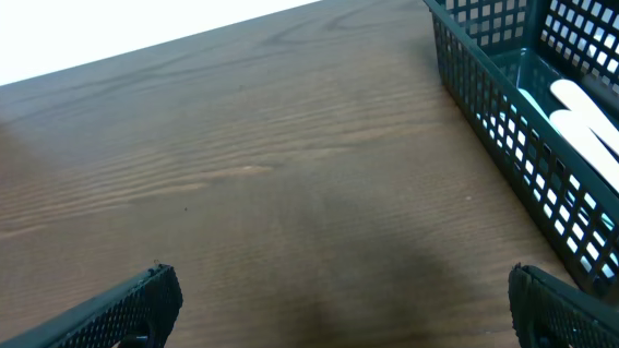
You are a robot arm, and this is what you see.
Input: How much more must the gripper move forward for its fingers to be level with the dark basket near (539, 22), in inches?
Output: Close to 11.6 inches.
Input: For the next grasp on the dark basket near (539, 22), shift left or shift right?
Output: The dark basket near (539, 22)? right.
